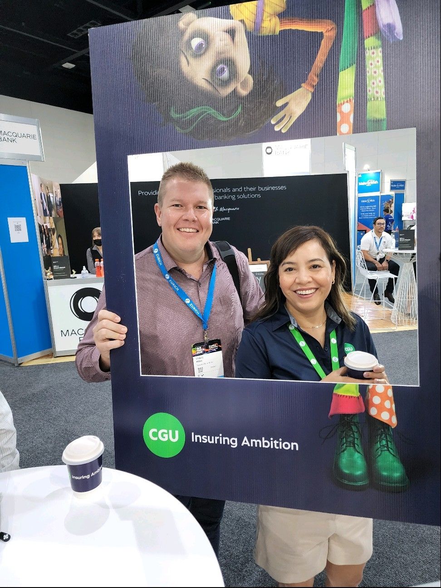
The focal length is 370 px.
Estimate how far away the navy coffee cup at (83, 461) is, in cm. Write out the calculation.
Edges: (83, 436), (83, 493)
Actual size ≈ 13.9 cm
Apparent size = 493 − 436 = 57 px
Depth = focal length × actual size ÷ apparent size = 370 × 13.9 ÷ 57 = 90.2 cm
